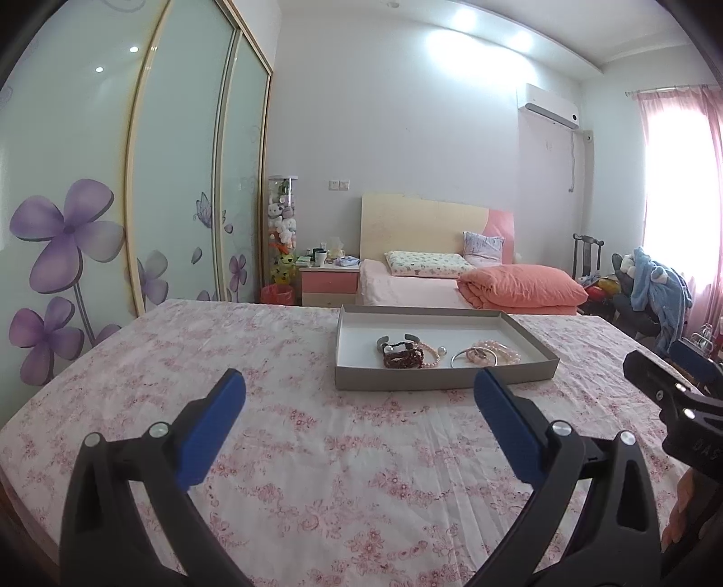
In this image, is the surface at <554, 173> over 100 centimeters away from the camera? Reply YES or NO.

YES

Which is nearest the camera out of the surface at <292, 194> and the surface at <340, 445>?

surface at <340, 445>

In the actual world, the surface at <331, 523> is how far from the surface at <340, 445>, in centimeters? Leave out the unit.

8

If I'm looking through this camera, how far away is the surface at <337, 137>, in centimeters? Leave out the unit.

210

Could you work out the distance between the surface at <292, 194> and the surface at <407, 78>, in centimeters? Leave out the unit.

152

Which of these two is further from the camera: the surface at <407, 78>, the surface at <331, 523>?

surface at <407, 78>

